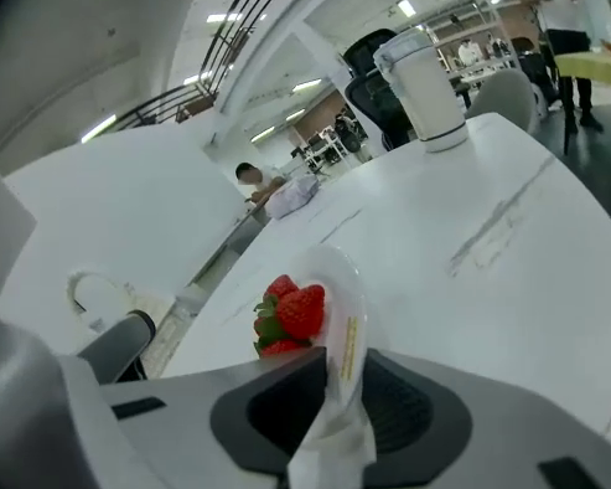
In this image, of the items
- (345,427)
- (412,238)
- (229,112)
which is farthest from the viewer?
(229,112)

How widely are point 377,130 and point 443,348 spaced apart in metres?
3.042

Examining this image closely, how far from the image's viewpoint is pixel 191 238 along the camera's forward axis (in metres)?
1.772

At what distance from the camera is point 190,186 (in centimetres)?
181.9

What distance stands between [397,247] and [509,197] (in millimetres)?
118

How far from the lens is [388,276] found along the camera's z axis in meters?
0.150

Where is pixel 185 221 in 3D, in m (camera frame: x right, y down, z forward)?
(-1.190, -0.233, 1.756)

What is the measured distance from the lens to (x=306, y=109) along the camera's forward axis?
19.449 feet

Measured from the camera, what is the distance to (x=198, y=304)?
1.698 meters

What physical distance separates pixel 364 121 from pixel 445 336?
303.5cm

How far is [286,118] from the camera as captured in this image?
581.5 centimetres

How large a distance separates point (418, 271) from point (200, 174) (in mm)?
2282

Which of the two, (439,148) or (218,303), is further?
(218,303)

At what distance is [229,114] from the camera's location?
3683mm

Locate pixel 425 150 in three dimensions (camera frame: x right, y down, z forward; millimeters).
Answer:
(213, -178, 282)

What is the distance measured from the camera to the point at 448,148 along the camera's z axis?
0.228m

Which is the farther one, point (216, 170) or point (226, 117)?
point (226, 117)

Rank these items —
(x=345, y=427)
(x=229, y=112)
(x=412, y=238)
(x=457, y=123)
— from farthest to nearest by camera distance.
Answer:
(x=229, y=112), (x=457, y=123), (x=412, y=238), (x=345, y=427)

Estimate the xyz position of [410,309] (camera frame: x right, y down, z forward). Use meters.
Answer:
(0.073, 0.046, 0.113)

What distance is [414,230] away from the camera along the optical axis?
0.167 m

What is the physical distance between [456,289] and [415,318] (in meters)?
0.034

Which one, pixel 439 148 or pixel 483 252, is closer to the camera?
pixel 483 252

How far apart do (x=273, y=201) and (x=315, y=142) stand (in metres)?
6.573
